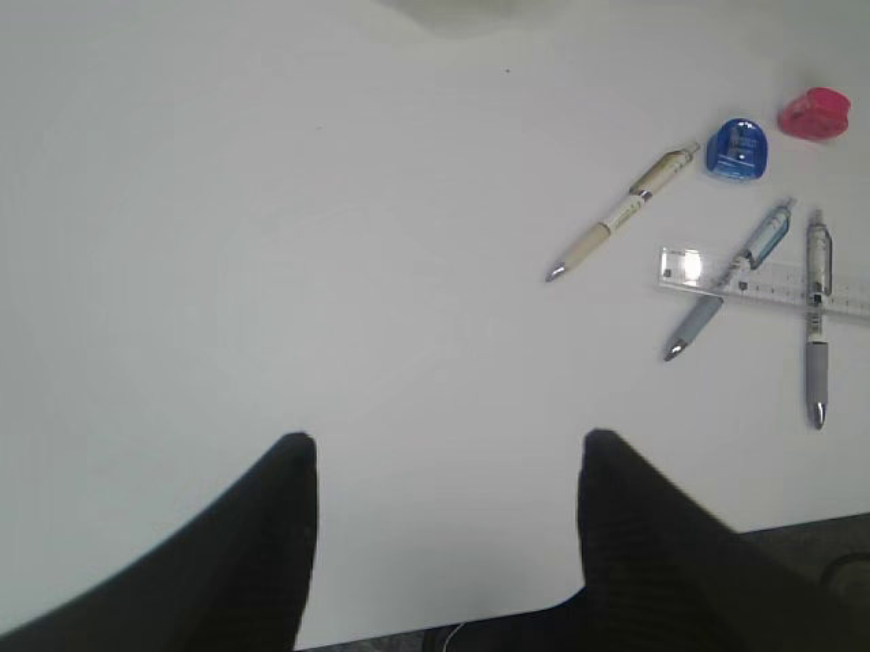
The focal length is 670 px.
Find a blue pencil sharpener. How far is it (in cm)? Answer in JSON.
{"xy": [738, 147], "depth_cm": 46.1}
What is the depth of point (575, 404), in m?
0.427
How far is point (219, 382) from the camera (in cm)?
41.9
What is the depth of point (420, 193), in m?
0.456
